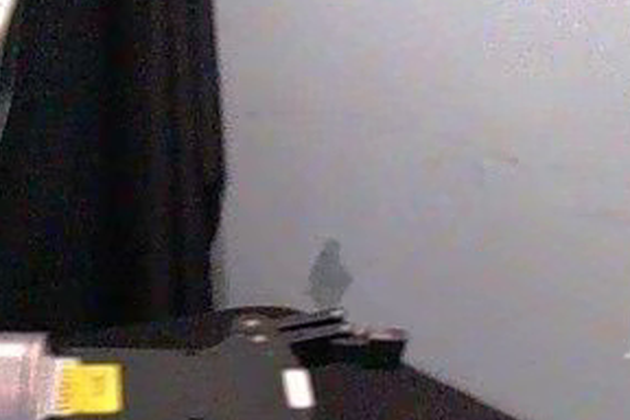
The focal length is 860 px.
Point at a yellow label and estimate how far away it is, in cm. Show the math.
Pixel: (88, 388)
Opposite edges: (57, 388), (121, 388)
Apparent span = 121 − 57 = 64 px
Actual span ≈ 2.2 cm
Distance from the camera = focal length × actual span ÷ apparent span = 860 × 2.2 ÷ 64 = 29.6 cm
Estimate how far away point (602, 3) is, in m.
0.52
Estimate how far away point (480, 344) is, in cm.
65.7
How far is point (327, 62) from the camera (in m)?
0.76
